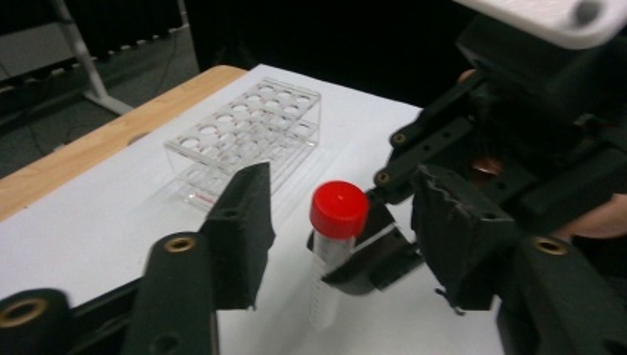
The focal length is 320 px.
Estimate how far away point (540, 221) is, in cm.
11.2
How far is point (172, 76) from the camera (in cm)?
184.4
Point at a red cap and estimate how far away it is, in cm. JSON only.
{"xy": [337, 213], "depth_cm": 11.5}
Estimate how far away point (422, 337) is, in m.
0.238
